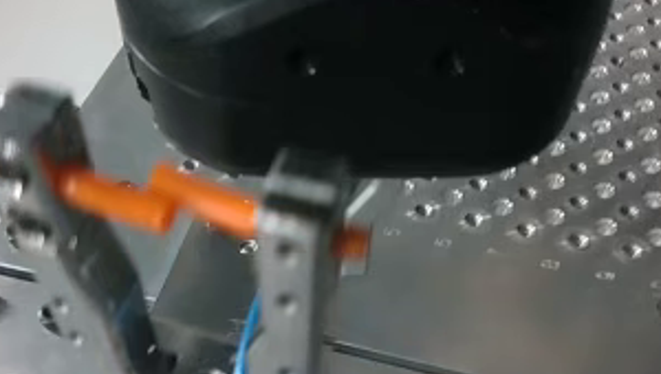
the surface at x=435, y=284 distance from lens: 25.1 centimeters
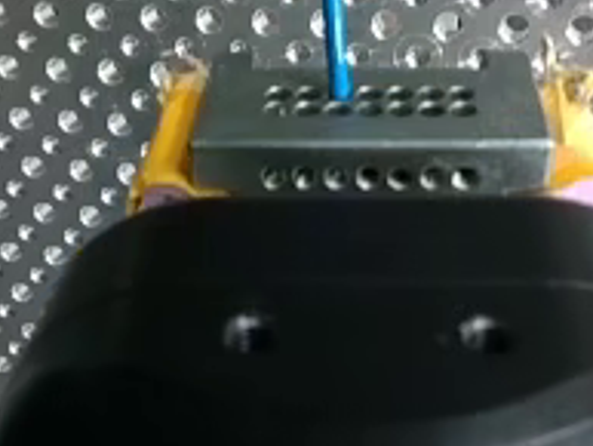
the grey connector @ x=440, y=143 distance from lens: 10.9 centimeters
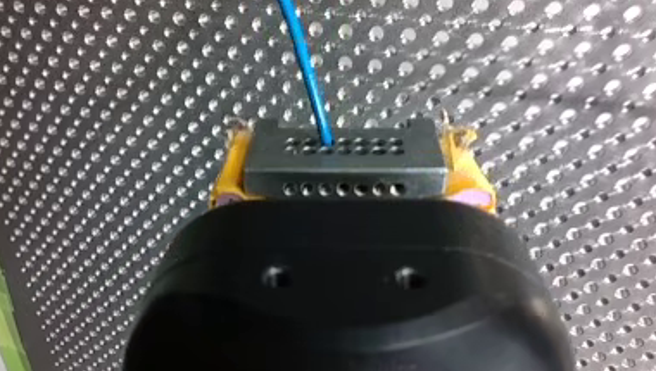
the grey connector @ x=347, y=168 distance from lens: 11.1 centimeters
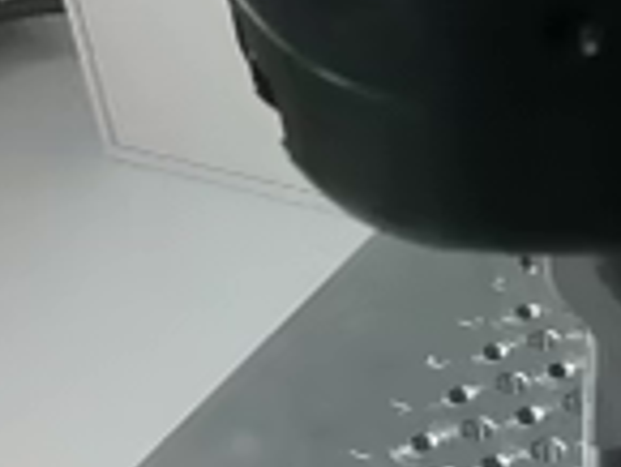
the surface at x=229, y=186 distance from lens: 178.9 centimeters
